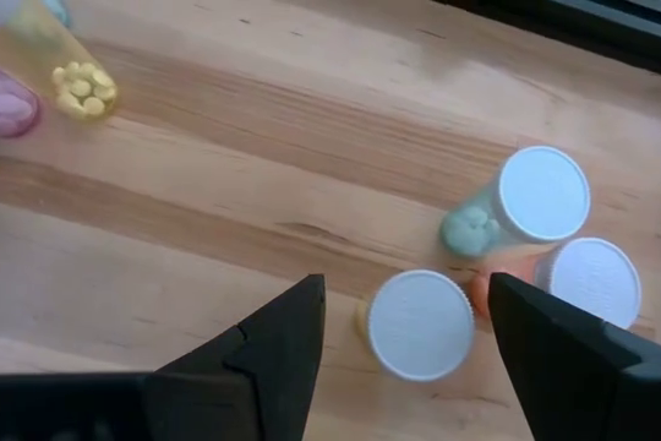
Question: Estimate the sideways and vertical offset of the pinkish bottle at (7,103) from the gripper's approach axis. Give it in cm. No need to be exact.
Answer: Left by 15 centimetres / up by 4 centimetres.

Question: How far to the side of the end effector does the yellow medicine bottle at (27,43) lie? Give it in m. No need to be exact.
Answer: Left by 0.12 metres.

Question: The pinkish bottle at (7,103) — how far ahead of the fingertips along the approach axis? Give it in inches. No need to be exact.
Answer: 2 inches.

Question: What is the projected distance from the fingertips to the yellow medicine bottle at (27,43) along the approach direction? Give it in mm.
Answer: 32 millimetres.

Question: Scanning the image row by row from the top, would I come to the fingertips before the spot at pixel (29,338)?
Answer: Yes.

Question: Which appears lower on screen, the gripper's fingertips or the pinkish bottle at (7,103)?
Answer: The gripper's fingertips.

